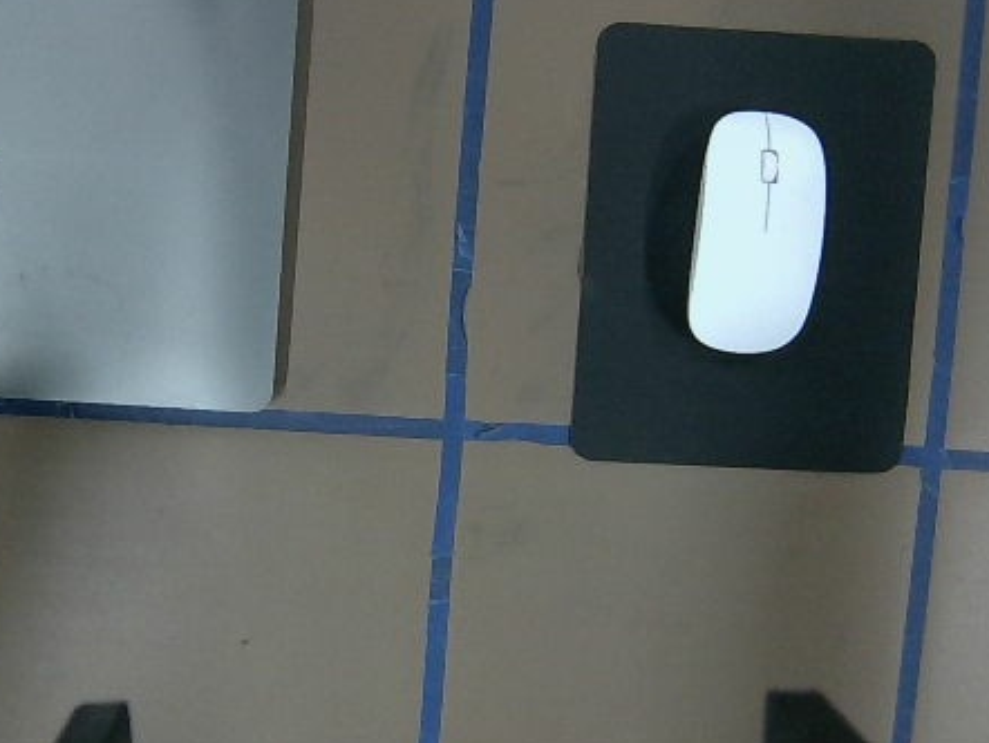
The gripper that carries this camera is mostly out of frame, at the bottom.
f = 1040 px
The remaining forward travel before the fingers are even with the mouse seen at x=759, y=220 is 32.6 cm.
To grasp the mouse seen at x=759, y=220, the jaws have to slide right.
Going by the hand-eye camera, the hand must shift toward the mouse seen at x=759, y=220 up.
